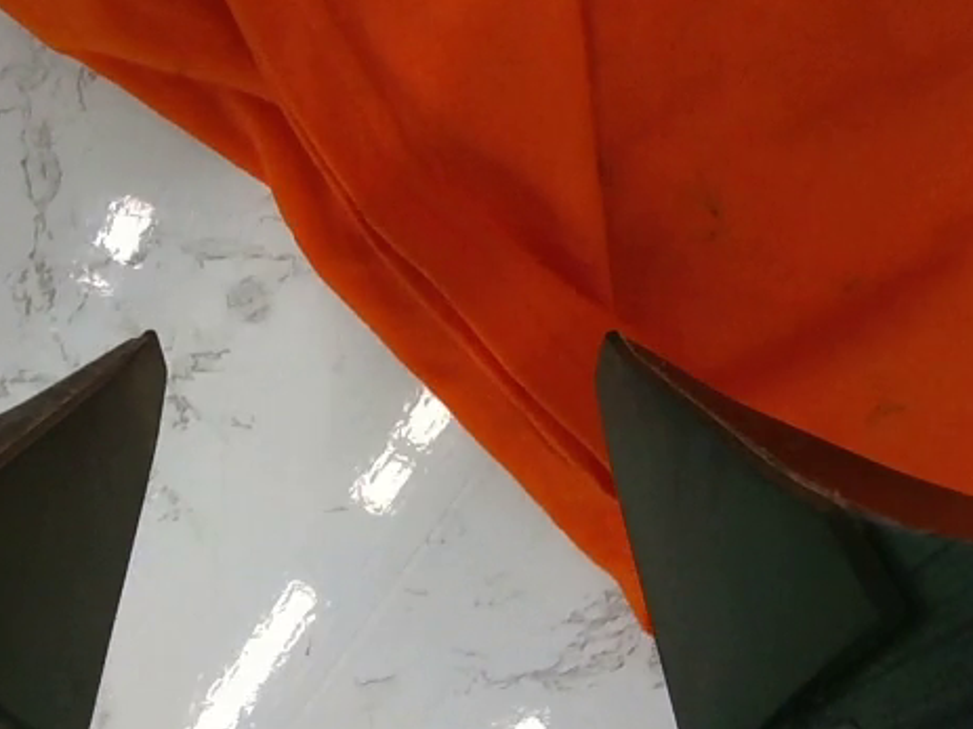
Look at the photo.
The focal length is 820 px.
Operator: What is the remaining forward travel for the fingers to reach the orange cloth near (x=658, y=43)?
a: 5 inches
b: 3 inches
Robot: b
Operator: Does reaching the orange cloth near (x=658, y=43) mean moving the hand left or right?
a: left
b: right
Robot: b
